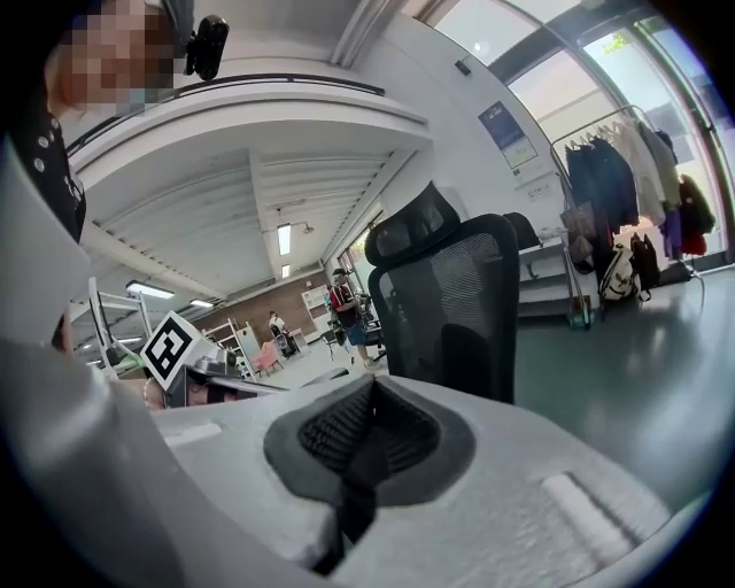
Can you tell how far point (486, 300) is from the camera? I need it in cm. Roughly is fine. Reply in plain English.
The camera sees point (486, 300) at a depth of 35 cm.
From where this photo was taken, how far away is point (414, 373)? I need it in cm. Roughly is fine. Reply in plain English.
Point (414, 373) is at a depth of 57 cm.
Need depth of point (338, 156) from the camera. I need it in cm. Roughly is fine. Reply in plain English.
Point (338, 156) lies at roughly 196 cm from the camera.
